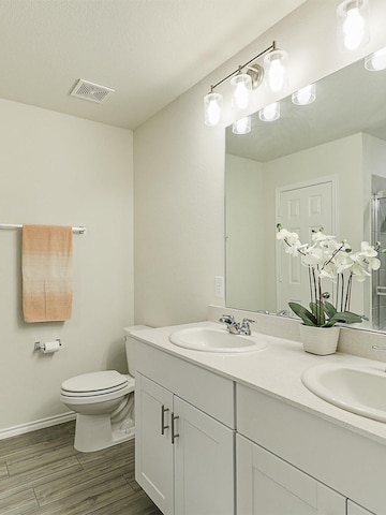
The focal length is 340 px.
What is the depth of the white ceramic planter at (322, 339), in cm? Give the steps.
Endpoints: (300, 338), (339, 338)
Physical span ≈ 15.3 cm
Apparent span = 339 - 300 = 39 px
Depth = focal length * physical span / apparent span = 340 * 15.3 / 39 = 133.4 cm
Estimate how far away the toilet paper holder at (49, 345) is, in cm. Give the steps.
Endpoints: (33, 348), (62, 345)
Physical span ≈ 21.0 cm
Apparent span = sqrt((62 - 33)^2 + (348 - 345)^2) = 29 px
Depth = focal length * physical span / apparent span = 340 * 21.0 / 29 = 246.2 cm
